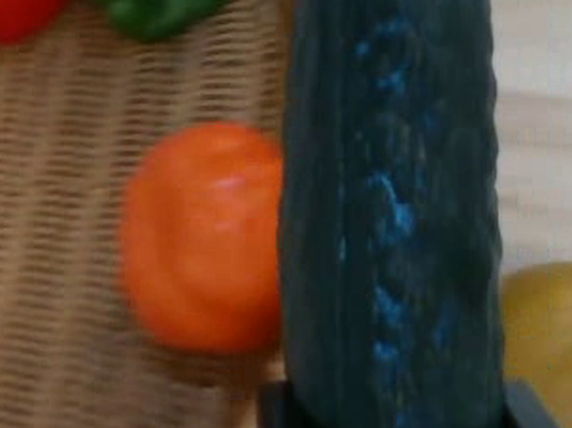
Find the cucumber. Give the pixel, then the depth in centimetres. x=393, y=191, 16.0 centimeters
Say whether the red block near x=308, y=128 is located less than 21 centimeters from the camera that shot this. No red block in view, so I can't say.
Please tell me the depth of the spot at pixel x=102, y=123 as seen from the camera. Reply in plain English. The spot at pixel x=102, y=123 sits about 49.5 centimeters away.
